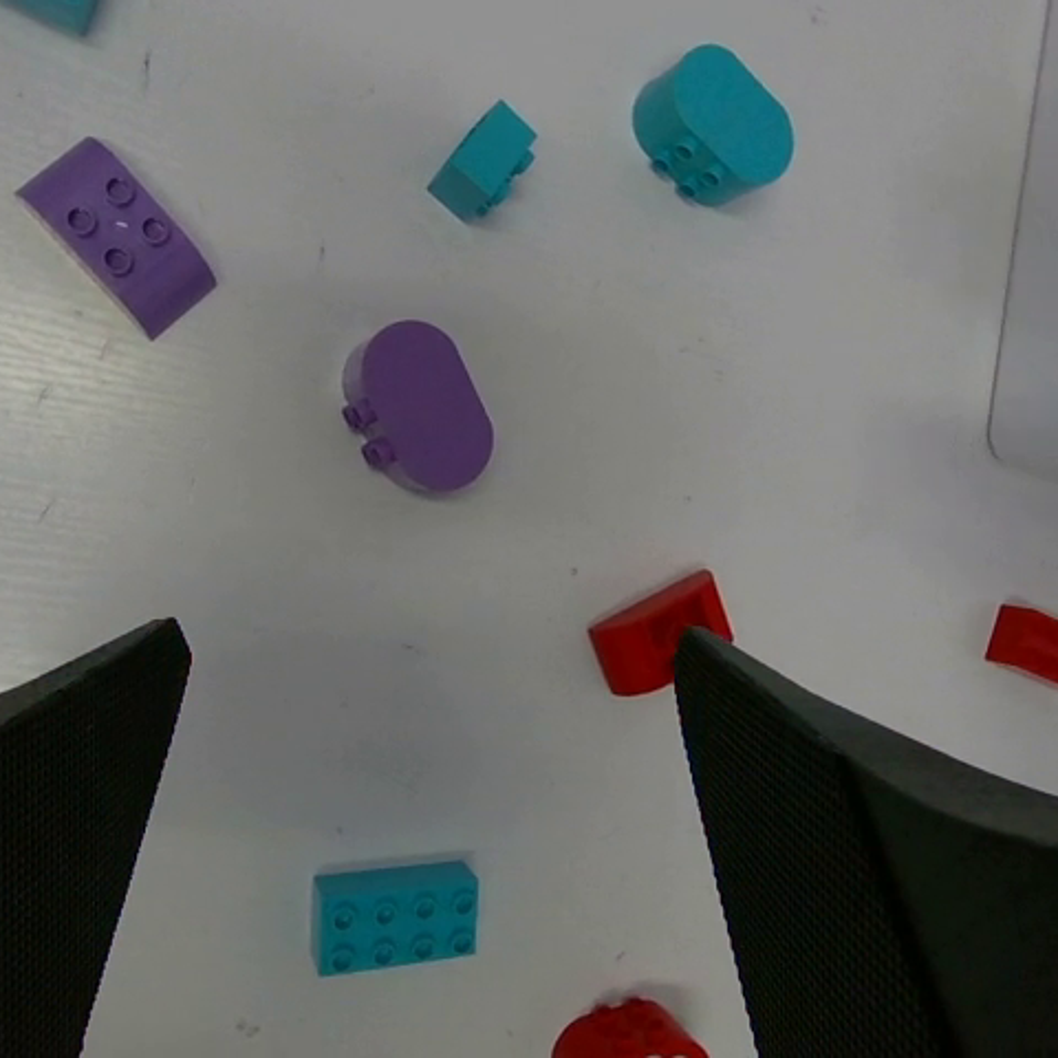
Is the teal brick at (395, 915) skinnier than 6.7 cm?
Answer:
Yes
Toward the teal brick at (395, 915): must the purple brick at (117, 206) shift left or right in the frame?
Answer:
right
Down or up in the picture: which way must the teal brick at (395, 915) go to end up at the purple brick at (117, 206)?
Answer:
up
